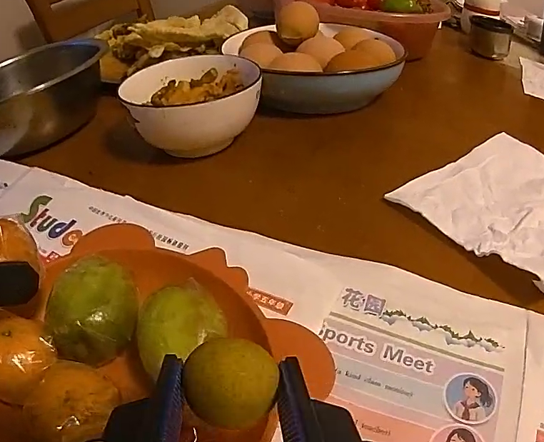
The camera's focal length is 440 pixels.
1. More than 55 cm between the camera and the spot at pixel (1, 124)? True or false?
False.
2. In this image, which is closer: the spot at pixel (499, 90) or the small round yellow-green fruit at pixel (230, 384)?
The small round yellow-green fruit at pixel (230, 384).
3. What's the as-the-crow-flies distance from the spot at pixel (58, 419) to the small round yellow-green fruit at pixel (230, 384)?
Approx. 8.4 cm.
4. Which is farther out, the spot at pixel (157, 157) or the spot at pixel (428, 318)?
The spot at pixel (157, 157).
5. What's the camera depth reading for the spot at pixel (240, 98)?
Approx. 30.4 cm.
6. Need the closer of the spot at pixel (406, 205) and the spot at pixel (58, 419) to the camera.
The spot at pixel (58, 419).
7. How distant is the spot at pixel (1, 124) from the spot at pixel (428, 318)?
Approx. 36.0 cm.
